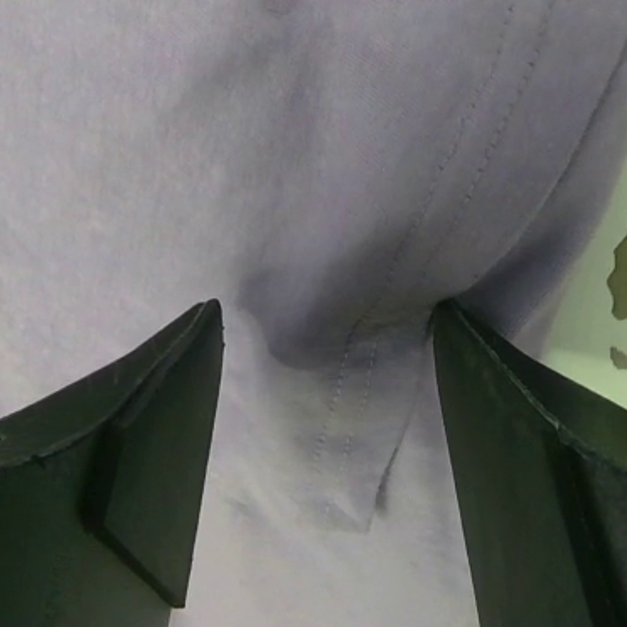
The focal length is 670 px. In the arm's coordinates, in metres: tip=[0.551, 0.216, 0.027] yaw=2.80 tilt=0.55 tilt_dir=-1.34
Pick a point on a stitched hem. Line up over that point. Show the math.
Stitched hem: pixel (496, 139)
Where the gripper would land: (328, 311)
Error right in the image ≈ 0.034 m
Error up in the image ≈ 0.043 m
Image right, in the arm's axes = (cos(yaw), sin(yaw)) = (cos(2.80), sin(2.80)) = (-0.942, 0.335)
Image up, in the arm's axes = (-sin(yaw), cos(yaw)) = (-0.335, -0.942)
Move = error right × image right + error up × image up = 0.034 × (-0.942, 0.335) + 0.043 × (-0.335, -0.942) = (-0.046, -0.029) m
Target = tip + move = (0.551, 0.216) + (-0.046, -0.029) = (0.505, 0.187) m
Length of the move = √((-0.046)² + (-0.029)²) = 0.054 m
Lined up before the move (within 0.02 m)? 0.054 ≥ 0.02, so no
